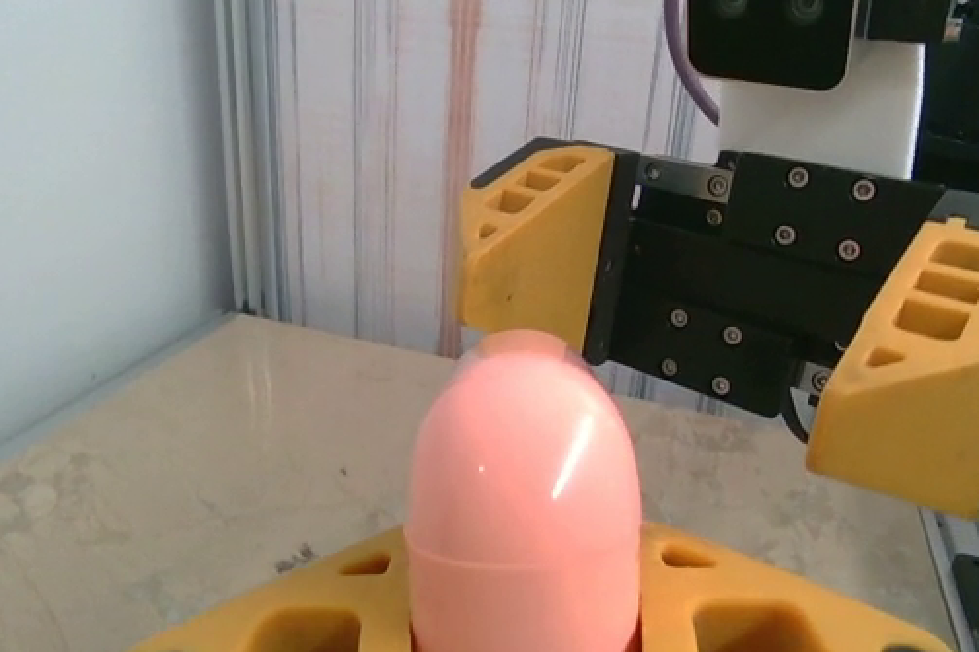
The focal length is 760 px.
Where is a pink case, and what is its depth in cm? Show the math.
Position in the image: (522, 530)
Opposite edges: (407, 543), (639, 543)
Span in the image = 639 - 407 = 232 px
Actual span: about 2.0 cm
Depth = focal length * actual span / span in the image = 760 * 2.0 / 232 = 6.6 cm
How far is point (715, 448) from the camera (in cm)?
68.4
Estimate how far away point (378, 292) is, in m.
0.889
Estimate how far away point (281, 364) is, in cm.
77.0
